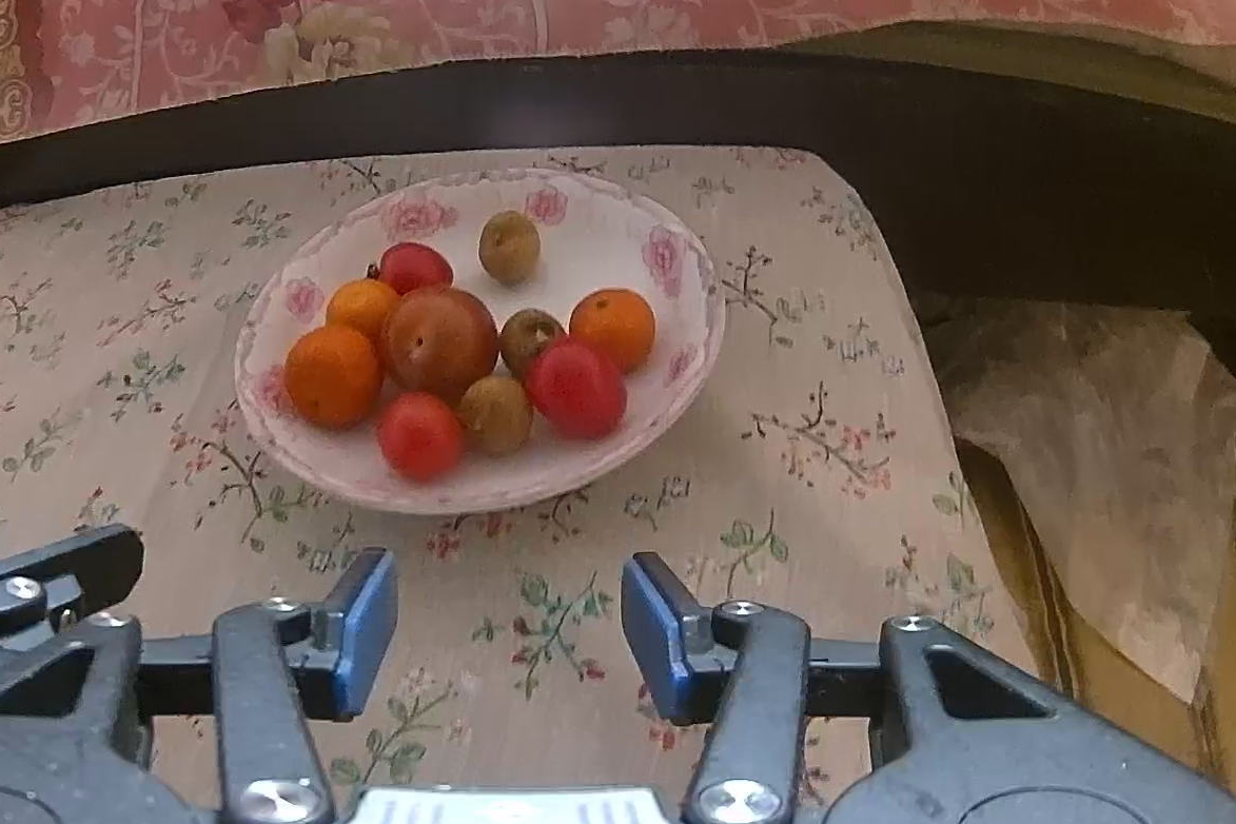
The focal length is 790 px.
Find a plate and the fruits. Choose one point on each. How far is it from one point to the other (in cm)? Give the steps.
Plate: pixel (695, 329), depth ≈ 27.3 cm
Fruits: pixel (439, 340), depth ≈ 26.9 cm
Offset in the image plane ≈ 9.0 cm
Depth offset = 27.3 - 26.9 = 0.4 cm
Total distance = √(offset in the image plane² + depth offset²) = √(9.0² + 0.4²) = 9.0 cm
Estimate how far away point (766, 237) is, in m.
0.344
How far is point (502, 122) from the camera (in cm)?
41.1
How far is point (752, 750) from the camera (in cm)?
6.5
